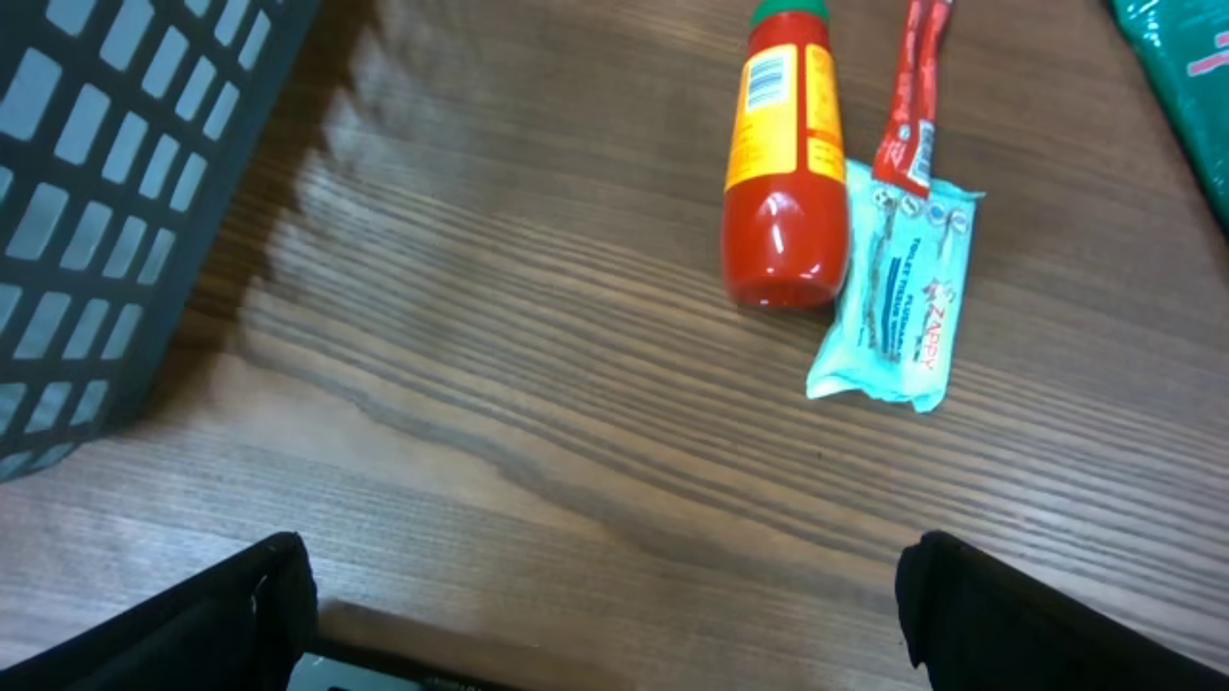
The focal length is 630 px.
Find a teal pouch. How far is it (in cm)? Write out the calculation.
Position in the image: (886, 352)
Edge pixels: (874, 397), (912, 196)
Size in pixels = sqrt((912 - 874)**2 + (397 - 196)**2) = 205 px
Real size ~ 10.3 cm
Distance from the camera = focal length * real size / size in pixels = 630 * 10.3 / 205 = 31.7 cm
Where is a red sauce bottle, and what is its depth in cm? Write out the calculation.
Position in the image: (788, 202)
Edge pixels: (730, 153), (843, 153)
Size in pixels = 843 - 730 = 113 px
Real size ~ 5.2 cm
Distance from the camera = focal length * real size / size in pixels = 630 * 5.2 / 113 = 29.0 cm
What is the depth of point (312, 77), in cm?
34.0
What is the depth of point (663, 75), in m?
0.345
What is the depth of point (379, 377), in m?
0.329
